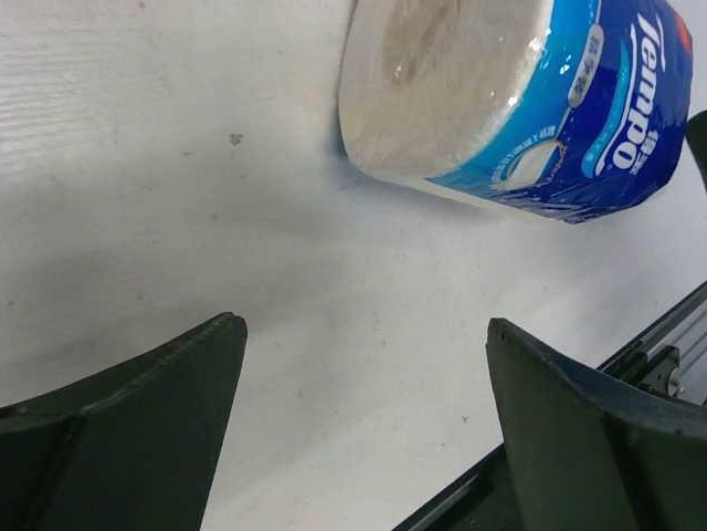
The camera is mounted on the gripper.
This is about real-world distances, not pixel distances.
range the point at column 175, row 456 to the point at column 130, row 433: 0.8 inches.
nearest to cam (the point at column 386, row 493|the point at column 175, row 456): The point at column 175, row 456.
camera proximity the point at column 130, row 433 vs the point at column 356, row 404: The point at column 130, row 433.
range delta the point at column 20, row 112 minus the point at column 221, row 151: -1.4 inches.
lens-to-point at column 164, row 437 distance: 3.9 inches.
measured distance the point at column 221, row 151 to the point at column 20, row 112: 2.5 inches.
